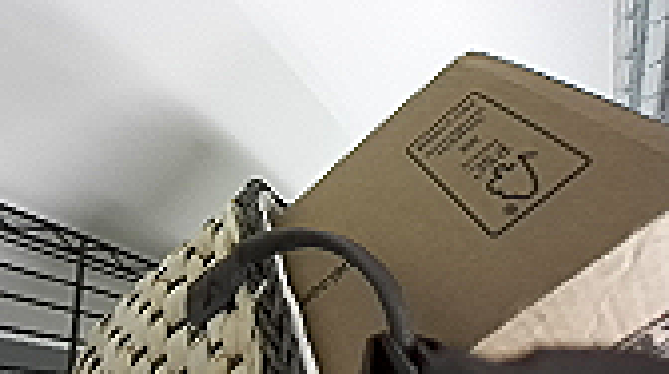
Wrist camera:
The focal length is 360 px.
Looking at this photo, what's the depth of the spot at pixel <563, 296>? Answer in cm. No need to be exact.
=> 11 cm or so.
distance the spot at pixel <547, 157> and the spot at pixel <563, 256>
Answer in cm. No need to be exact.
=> Approximately 4 cm.
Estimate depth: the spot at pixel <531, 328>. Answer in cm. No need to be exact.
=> Close to 12 cm.
